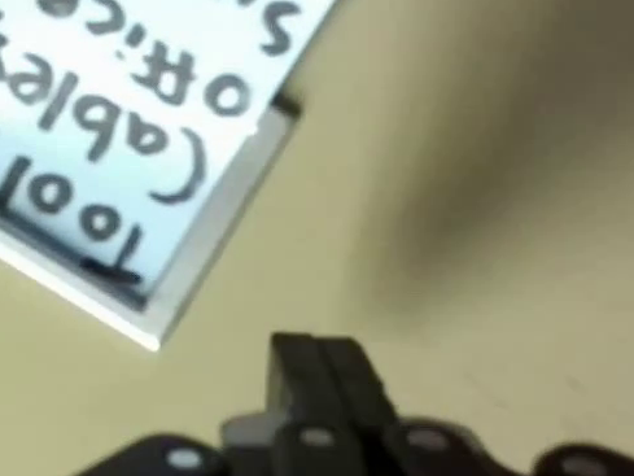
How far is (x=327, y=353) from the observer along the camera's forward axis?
0.526 ft

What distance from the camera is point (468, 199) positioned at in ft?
0.71

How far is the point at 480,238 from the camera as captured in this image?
217mm

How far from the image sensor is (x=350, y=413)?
0.14m

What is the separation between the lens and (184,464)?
0.12m

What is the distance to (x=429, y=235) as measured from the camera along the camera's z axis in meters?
0.21

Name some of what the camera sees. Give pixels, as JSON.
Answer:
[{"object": "paper note", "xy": [92, 64]}]
